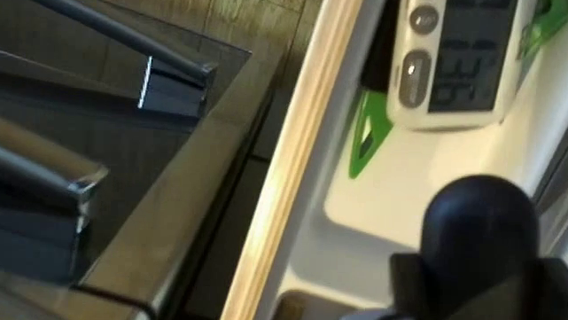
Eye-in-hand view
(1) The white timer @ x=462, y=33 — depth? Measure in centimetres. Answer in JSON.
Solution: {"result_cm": 27.7}
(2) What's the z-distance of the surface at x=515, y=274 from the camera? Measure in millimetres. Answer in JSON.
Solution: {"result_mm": 150}
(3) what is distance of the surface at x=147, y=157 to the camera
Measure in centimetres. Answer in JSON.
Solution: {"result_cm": 53.5}
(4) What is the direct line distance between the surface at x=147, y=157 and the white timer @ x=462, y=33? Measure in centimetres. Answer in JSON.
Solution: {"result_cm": 32.1}
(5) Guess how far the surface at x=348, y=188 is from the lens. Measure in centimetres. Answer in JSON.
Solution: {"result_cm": 32.9}
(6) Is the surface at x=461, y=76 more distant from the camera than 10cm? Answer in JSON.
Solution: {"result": true}
